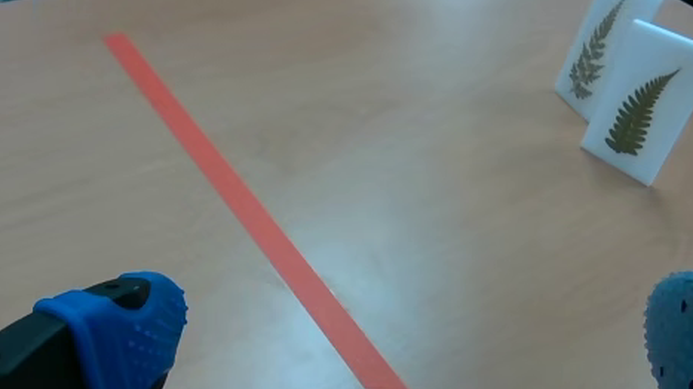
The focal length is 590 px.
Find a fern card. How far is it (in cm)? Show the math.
Position in the image: (664, 70)
Opposite edges: (611, 162), (680, 36)
Span in pixels = √((680 - 611)² + (162 - 36)²) = 144 px
Physical span ≈ 9.8 cm
Depth = focal length · physical span / span in pixels = 590 · 9.8 / 144 = 40.2 cm
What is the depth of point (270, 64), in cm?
47.4
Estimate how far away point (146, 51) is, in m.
0.470
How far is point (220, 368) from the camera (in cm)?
31.3
